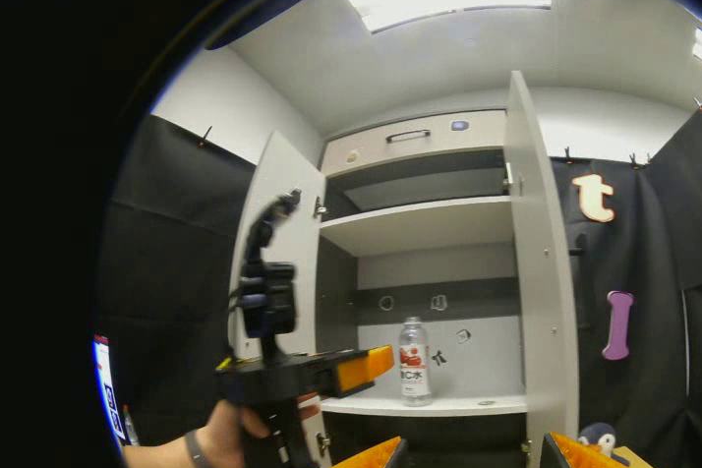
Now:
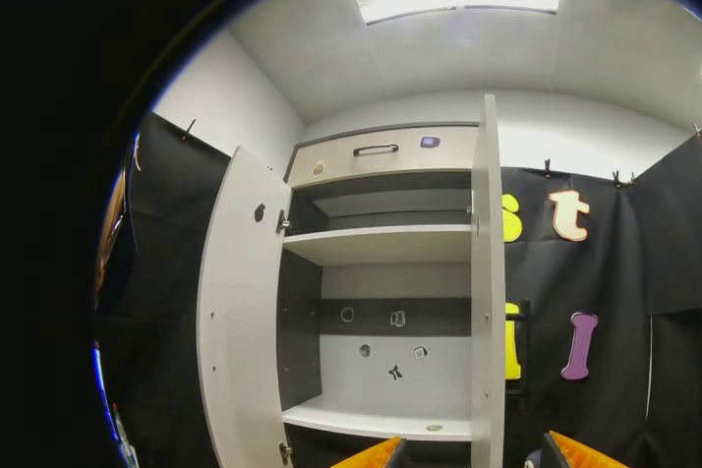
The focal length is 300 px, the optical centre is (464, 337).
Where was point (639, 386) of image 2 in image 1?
[679, 364]
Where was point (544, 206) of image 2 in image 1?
[569, 191]
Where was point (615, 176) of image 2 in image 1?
[632, 158]
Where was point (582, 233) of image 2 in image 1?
[609, 214]
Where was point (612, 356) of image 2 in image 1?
[650, 334]
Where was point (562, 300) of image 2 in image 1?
[597, 280]
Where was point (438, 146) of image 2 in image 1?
[469, 129]
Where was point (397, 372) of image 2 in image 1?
[440, 357]
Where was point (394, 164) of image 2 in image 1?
[428, 147]
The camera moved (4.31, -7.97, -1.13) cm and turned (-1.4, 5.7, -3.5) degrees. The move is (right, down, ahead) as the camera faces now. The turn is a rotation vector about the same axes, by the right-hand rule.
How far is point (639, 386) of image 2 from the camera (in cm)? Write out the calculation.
In image 1: (679, 364)
Lens distortion: too large to triangulate
Depth by eye ≈ 104.5 cm
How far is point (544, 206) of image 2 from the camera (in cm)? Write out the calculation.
In image 1: (569, 191)
Lens distortion: too large to triangulate
Depth by eye ≈ 100.7 cm
